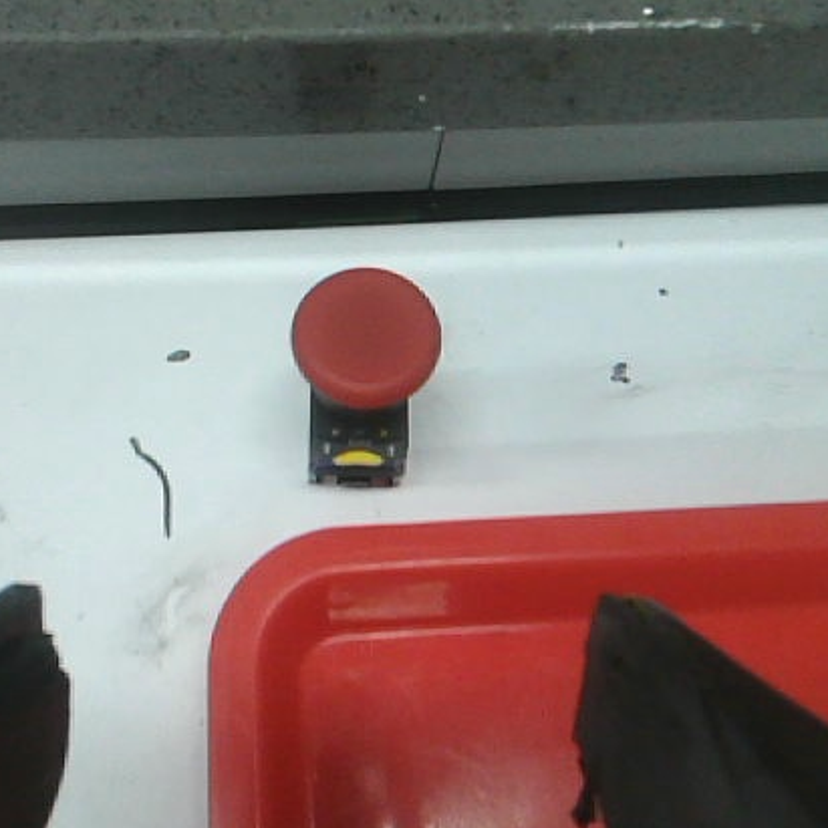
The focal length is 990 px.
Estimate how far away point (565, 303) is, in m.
0.341
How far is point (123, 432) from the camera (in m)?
0.317
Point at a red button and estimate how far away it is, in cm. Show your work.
Position in the image: (365, 327)
Edges: (293, 338), (440, 338)
Span in pixels = 440 - 293 = 147 px
Actual span ~ 3.7 cm
Depth = focal length * actual span / span in pixels = 990 * 3.7 / 147 = 24.9 cm
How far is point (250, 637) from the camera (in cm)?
26.2
